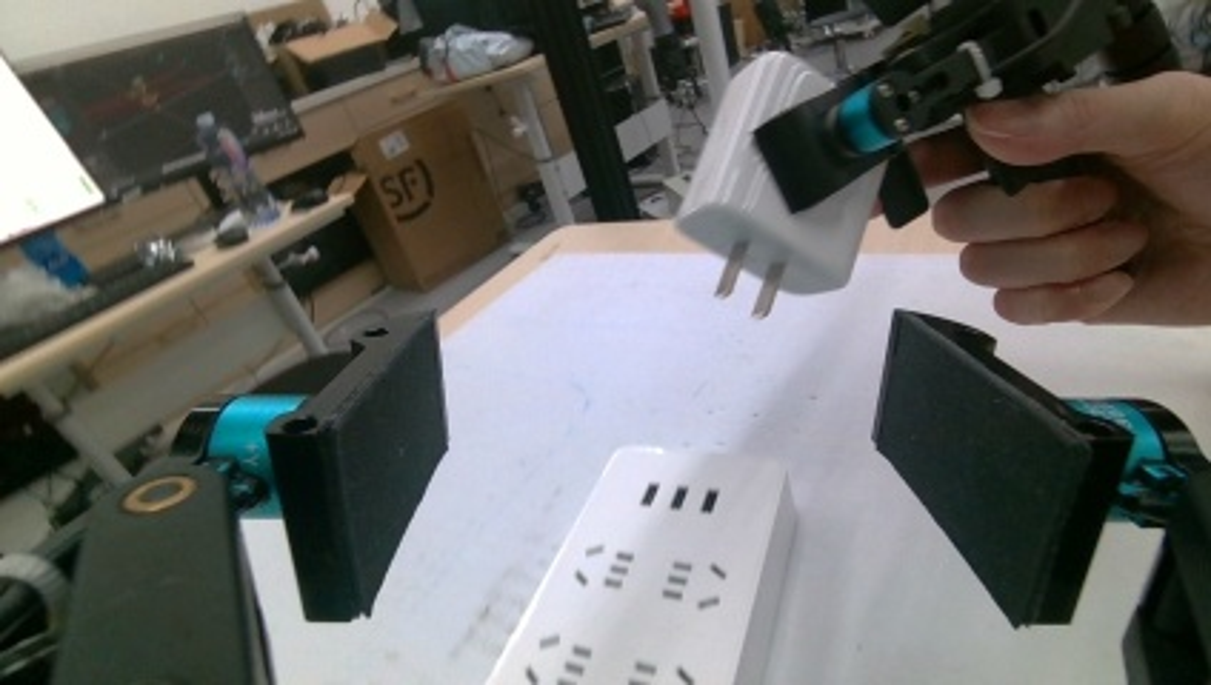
1. How far apart are the white power strip seen at x=652, y=606 and the cardboard box seen at x=426, y=212 in real space, point to point?
Close to 2.55 m.
2. Which is the far one, the white power strip seen at x=652, y=606 or the cardboard box seen at x=426, y=212?
I think the cardboard box.
3. Find the true width of the cardboard box seen at x=426, y=212.
My estimate is 0.57 m.
